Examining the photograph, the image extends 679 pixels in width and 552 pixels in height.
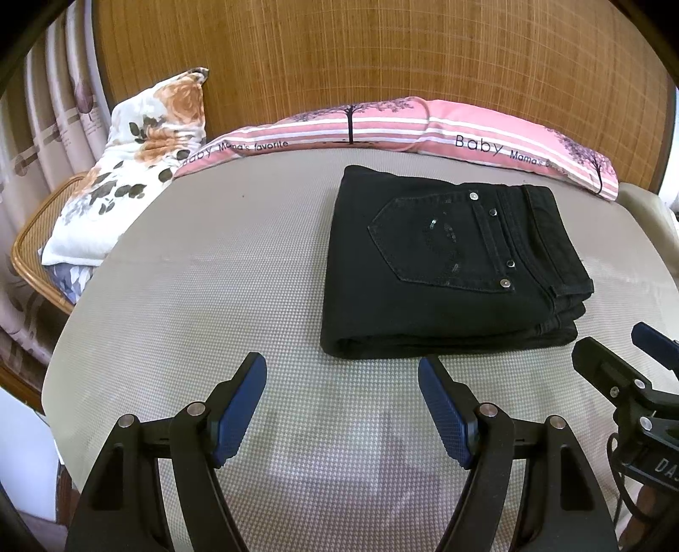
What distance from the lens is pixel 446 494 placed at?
0.12 m

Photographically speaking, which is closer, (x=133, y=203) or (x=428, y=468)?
(x=428, y=468)

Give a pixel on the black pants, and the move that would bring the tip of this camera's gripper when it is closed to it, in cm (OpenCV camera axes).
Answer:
[445, 271], offset (8.8, -4.8, 7.8)

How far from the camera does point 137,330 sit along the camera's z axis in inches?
8.68

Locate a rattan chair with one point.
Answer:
[30,254]

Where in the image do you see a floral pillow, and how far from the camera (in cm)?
(140, 157), 47.5 cm

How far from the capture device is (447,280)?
20.3cm

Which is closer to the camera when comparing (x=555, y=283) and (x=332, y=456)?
(x=332, y=456)

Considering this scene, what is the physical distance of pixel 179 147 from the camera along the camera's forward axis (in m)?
0.51

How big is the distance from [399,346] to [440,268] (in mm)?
76

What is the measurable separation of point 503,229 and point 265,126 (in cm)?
45.8

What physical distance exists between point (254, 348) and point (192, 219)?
0.855 feet

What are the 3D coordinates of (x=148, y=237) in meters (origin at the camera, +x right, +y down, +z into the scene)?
(-0.308, -0.080, 0.330)

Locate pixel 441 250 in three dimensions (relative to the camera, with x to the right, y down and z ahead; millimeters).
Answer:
(90, -33, 220)

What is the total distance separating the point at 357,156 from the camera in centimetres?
41.2

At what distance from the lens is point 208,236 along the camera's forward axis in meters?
0.31

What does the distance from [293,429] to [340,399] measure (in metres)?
0.04

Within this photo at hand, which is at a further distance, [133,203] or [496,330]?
[133,203]

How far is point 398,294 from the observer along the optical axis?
20.0 cm

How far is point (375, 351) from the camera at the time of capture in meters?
0.19
